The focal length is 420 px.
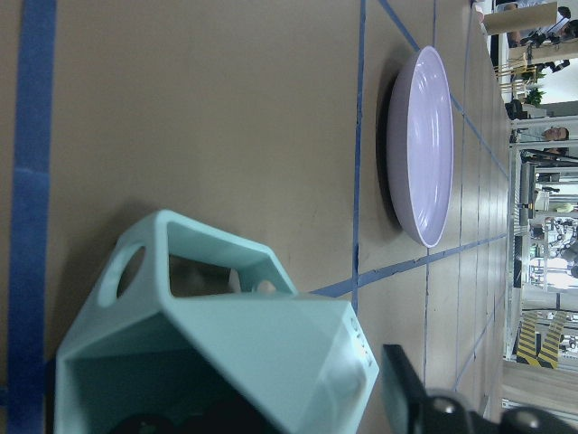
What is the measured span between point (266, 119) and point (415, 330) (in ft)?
1.207

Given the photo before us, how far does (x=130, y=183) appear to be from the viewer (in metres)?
0.146

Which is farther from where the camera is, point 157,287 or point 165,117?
point 165,117

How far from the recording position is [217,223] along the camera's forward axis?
7.32 inches

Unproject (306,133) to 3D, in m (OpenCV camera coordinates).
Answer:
(0.009, -0.052, 0.254)

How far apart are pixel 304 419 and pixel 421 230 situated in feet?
1.229

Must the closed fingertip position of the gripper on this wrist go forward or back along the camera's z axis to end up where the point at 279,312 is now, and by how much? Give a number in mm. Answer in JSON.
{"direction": "back", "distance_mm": 23}

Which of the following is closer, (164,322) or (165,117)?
(164,322)

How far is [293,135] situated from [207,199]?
82mm

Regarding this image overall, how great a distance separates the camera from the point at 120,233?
143 mm

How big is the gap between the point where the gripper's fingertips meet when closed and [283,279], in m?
0.041

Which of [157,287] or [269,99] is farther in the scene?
[269,99]

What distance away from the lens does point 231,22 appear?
0.191 metres

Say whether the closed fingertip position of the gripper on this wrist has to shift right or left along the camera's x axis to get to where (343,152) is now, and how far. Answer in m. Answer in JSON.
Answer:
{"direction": "right", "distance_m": 0.025}

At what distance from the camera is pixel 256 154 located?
0.688 ft

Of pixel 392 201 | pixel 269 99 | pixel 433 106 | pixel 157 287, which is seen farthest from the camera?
pixel 433 106

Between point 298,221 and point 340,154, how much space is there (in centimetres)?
7.4

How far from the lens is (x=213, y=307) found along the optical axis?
0.378 feet

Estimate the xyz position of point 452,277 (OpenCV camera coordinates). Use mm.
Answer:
(262, 95, 684)

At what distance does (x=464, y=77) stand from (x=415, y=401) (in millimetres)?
755

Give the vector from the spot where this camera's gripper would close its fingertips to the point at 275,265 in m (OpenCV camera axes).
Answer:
(-0.019, -0.037, 0.024)

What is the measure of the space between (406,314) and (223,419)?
0.384m

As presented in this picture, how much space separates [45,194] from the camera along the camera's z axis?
0.397ft

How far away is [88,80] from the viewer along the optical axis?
132 millimetres

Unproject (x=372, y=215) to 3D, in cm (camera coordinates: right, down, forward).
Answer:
(6.9, -0.3, 35.6)

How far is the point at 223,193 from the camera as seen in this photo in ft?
0.620

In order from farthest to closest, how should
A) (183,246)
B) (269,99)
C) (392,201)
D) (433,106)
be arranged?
(433,106)
(392,201)
(269,99)
(183,246)
